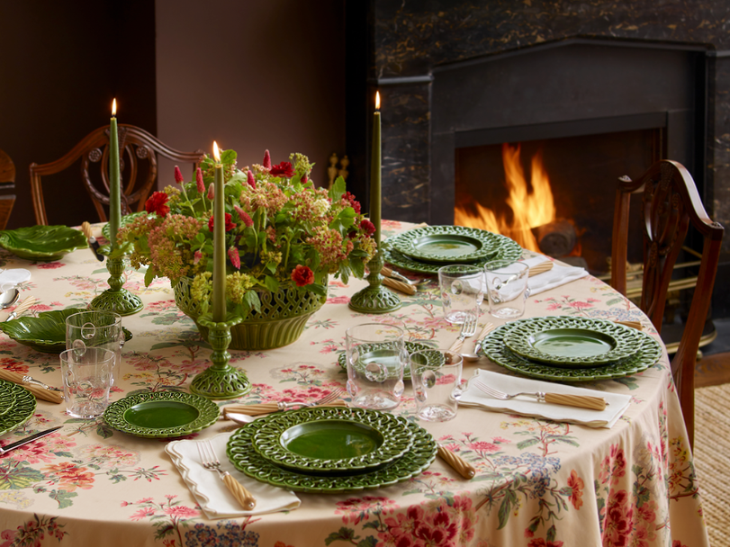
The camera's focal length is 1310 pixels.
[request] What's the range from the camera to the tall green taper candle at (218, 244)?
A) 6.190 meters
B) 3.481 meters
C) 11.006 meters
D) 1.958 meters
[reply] D)
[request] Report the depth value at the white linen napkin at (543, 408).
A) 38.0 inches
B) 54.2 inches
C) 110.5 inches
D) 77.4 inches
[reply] D)
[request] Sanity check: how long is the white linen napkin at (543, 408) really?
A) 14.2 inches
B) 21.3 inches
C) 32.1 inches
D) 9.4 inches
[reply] D)
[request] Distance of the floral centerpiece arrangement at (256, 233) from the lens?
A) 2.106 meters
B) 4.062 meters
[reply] A)
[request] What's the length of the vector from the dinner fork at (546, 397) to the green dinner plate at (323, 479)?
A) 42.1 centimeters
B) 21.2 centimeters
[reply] A)
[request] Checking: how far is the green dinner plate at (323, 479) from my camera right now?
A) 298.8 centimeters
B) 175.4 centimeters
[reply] B)
